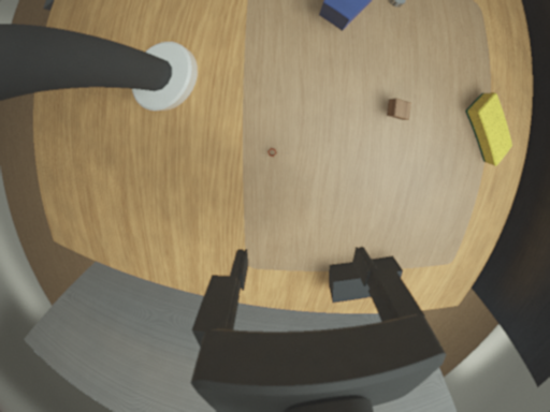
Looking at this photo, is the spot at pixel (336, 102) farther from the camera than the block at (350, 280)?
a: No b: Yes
a
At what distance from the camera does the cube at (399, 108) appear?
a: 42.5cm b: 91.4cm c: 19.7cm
c
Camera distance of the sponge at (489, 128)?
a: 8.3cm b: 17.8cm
b
